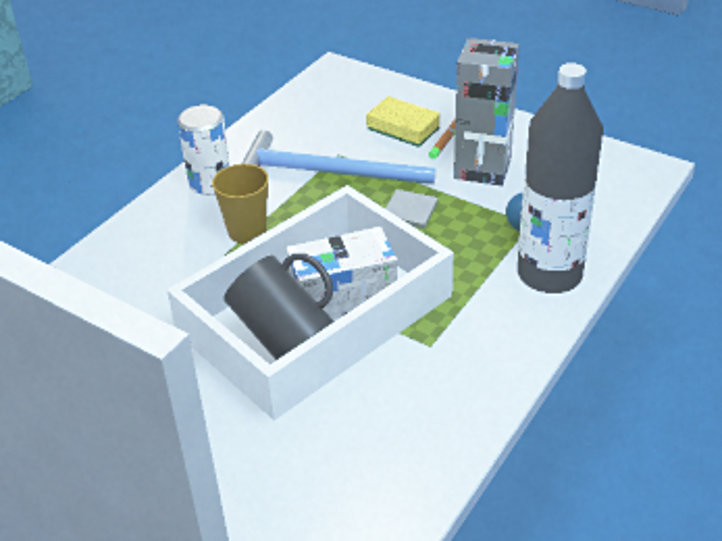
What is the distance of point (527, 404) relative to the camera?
1197mm

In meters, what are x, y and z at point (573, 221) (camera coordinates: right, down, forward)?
(0.263, -0.061, 1.255)

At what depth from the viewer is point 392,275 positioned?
1285 mm

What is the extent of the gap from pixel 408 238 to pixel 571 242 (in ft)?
0.68

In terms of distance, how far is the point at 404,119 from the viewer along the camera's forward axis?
1.60 metres

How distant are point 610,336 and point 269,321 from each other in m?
1.25

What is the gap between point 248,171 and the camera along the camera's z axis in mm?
1420

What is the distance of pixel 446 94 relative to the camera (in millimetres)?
1705

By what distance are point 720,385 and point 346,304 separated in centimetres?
115.1

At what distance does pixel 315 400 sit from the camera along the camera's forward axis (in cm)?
121.2

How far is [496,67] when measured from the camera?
1380mm

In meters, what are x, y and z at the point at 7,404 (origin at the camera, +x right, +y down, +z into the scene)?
(-0.227, 0.086, 0.656)

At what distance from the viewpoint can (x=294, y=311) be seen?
1189mm

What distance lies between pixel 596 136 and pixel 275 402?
19.10 inches

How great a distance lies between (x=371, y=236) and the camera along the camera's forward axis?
1304mm

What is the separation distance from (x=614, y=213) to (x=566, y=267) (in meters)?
0.20

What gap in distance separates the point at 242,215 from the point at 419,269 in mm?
274

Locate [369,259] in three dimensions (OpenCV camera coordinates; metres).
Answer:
(0.011, -0.015, 1.271)
